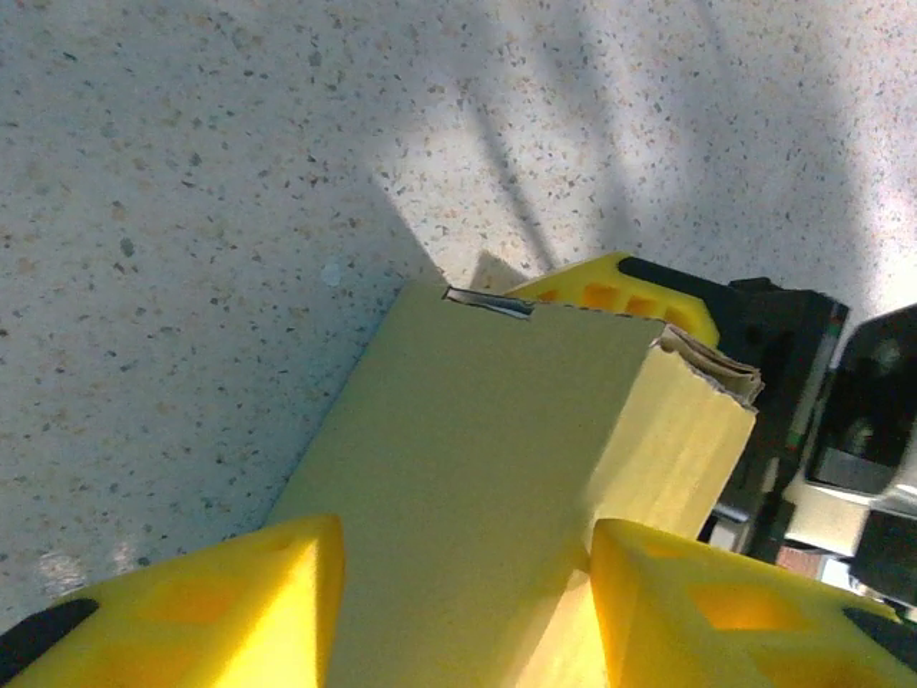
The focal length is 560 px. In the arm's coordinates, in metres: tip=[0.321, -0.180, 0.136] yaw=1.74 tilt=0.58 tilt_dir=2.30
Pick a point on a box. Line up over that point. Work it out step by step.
Box: pixel (495, 423)
Spot straight below the gripper: (301, 386)
Error right in the image ≈ 0.021 m
Error up in the image ≈ 0.012 m (measured in the arm's xy plane; from this camera angle, the point appears below the landing spot)
Image right, in the arm's axes = (cos(yaw), sin(yaw)) = (cos(1.74), sin(1.74)) = (-0.168, 0.986)
Image up, in the arm's axes = (-sin(yaw), cos(yaw)) = (-0.986, -0.168)
Move = error right · image right + error up · image up = 0.021 · (-0.168, 0.986) + 0.012 · (-0.986, -0.168) = (-0.015, 0.019) m
Goal = tip + move = (0.321, -0.180) + (-0.015, 0.019) = (0.306, -0.161) m
Distance to move = √((-0.015)² + 0.019²) = 0.024 m
Lined up before the move (within 0.02 m)? 0.024 ≥ 0.02, so no
